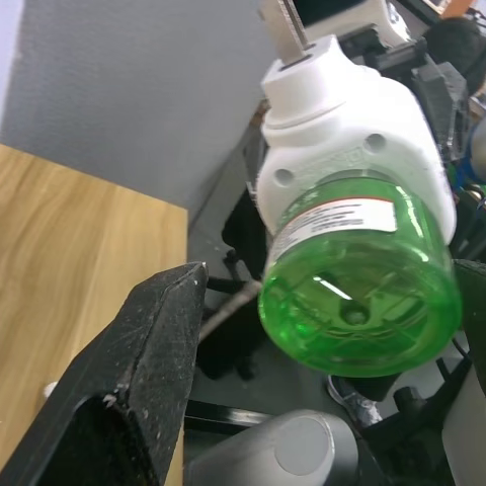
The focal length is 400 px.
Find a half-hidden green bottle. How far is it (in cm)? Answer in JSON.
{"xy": [359, 298], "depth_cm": 9.4}
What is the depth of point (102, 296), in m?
0.399
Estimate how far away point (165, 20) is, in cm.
63.2
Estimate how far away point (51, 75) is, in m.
0.636
